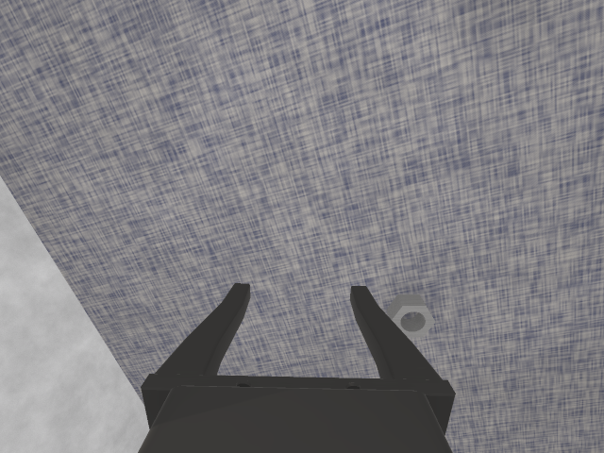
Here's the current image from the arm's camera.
How far am I from the nut at (414, 323), measured at the fingertips?
95 millimetres

Say whether the spot at (570, 412) is less than 200 millimetres from the pincer tips. True or false?
false

Which way in the onboard image, up or down, gets the tool pointing at the spot at (506, 314)?
down

The gripper needs to line up with the spot at (506, 314); what side-to-side move does that take?
right: 144 millimetres

I'm aiming for the spot at (53, 226): left or right from here?
left

camera image wise should i go up or down to be aiming at the spot at (53, 226)
up

